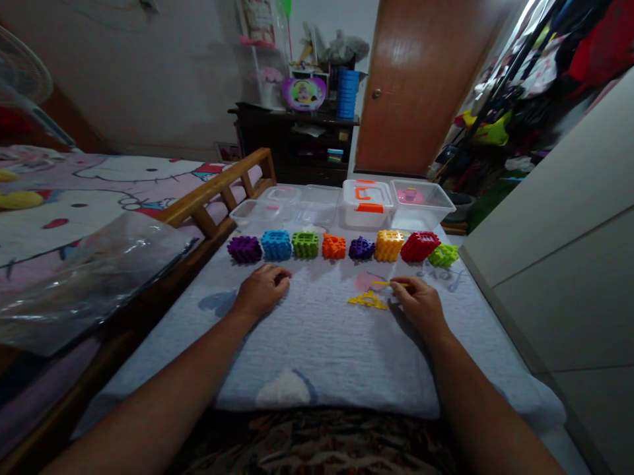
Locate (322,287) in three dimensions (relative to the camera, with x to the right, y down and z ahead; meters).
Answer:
(0.013, 0.137, 0.432)

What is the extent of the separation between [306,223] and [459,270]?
44.0 centimetres

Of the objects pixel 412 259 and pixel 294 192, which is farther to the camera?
pixel 294 192

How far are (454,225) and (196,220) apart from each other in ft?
4.724

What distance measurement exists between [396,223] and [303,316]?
412 millimetres

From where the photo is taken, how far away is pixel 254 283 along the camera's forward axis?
377mm

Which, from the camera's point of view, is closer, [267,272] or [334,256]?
[267,272]

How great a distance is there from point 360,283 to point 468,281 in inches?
9.98

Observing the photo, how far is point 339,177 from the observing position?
1.872 meters

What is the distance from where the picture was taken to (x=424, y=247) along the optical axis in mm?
423

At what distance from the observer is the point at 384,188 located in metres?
0.609

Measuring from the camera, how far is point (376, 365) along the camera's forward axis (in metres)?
0.307

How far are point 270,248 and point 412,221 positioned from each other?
0.411m

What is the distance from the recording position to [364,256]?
491 mm

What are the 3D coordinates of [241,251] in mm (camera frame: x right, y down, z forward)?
(-151, 38, 456)

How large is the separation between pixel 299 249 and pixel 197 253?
336 mm

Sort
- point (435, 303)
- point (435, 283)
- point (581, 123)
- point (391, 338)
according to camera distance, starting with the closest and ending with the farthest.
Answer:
point (435, 303) < point (391, 338) < point (435, 283) < point (581, 123)

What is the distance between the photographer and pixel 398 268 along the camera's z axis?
0.467m

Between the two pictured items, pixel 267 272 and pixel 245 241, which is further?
pixel 245 241

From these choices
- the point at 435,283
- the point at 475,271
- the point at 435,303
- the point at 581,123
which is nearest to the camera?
the point at 435,303

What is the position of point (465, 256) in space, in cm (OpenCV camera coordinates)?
(90.7, 15.7, 112.4)

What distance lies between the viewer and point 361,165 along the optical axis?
237.4cm

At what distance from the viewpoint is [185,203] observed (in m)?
0.566
